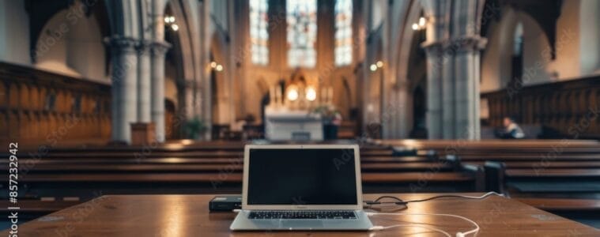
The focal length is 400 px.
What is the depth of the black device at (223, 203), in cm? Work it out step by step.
Opposite edges: (208, 203), (241, 203)
Actual span ≈ 17.6 cm
Span in pixels = 241 - 208 = 33 px
Distance = focal length * actual span / span in pixels = 400 * 17.6 / 33 = 213.3 cm
